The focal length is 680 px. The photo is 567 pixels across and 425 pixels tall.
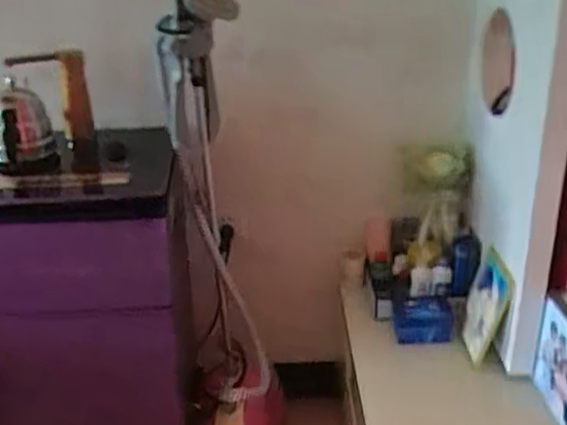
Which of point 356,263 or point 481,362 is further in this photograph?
point 356,263

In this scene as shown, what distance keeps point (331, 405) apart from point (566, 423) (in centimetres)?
78.8

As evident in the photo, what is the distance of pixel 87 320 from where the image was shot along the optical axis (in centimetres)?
140.6

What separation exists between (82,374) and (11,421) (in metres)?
0.187

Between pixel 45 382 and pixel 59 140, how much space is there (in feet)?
1.684

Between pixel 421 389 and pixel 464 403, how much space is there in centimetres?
11.9

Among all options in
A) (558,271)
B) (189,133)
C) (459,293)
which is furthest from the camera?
(459,293)

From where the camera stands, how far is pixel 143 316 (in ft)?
4.590

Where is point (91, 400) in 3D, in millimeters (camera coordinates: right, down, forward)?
(-418, 408, 1481)

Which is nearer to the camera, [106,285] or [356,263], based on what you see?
[106,285]

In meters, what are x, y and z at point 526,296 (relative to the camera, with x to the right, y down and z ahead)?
(0.505, 0.176, 1.398)

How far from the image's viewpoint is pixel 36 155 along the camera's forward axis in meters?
1.379

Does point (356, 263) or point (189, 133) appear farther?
point (356, 263)

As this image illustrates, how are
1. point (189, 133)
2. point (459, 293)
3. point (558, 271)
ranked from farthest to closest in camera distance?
point (459, 293), point (189, 133), point (558, 271)

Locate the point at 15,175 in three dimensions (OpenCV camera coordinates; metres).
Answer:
(-0.538, -0.073, 1.370)

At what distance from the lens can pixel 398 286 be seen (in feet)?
5.632

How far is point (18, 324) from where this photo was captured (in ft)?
4.616

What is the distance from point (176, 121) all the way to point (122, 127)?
37.6cm

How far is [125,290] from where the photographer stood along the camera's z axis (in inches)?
54.07

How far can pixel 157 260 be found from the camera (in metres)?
1.332

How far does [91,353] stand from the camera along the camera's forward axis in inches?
56.38

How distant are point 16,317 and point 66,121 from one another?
42.4 cm

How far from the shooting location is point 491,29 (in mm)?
1278
